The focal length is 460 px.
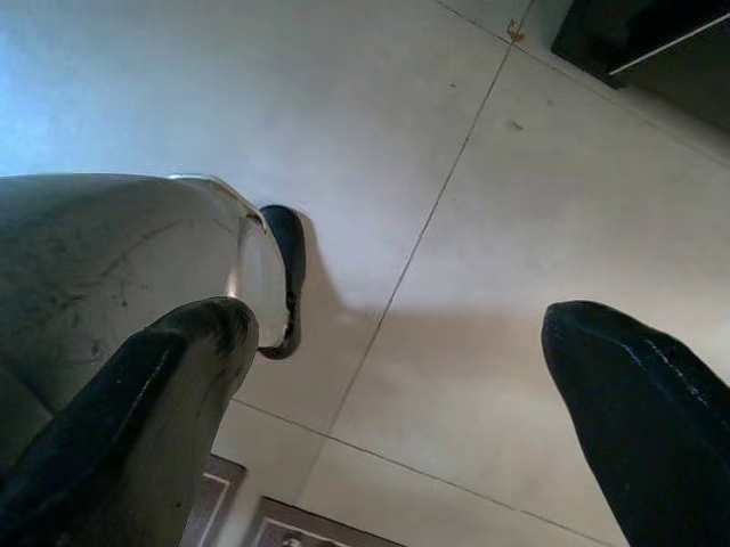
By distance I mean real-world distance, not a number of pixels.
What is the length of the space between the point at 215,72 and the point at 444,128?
0.292 m

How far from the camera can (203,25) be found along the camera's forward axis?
1.787 ft

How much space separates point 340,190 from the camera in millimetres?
593

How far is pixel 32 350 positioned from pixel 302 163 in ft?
1.702

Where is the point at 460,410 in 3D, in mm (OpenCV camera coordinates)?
(139, 196, 653)

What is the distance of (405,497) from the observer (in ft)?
2.178

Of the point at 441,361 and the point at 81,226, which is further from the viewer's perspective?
the point at 441,361

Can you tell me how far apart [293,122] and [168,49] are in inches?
6.64

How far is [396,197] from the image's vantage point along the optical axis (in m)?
0.599

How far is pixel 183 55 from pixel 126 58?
67mm

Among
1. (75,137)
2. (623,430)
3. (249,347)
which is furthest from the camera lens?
(75,137)

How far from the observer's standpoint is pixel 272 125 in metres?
0.571

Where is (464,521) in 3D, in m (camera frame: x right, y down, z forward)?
(0.152, 0.367, 0.679)

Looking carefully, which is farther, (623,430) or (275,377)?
(275,377)

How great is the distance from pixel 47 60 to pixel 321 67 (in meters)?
0.321

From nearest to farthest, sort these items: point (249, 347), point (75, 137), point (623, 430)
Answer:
point (623, 430) → point (249, 347) → point (75, 137)

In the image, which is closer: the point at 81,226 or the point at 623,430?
the point at 623,430

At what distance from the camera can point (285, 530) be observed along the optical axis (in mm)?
653

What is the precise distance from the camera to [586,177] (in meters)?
0.614

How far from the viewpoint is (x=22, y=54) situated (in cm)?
53.8

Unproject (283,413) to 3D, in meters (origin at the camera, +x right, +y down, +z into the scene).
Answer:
(-0.109, 0.193, 0.634)

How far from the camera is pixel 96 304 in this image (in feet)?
0.333

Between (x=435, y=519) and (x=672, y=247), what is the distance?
0.517 meters
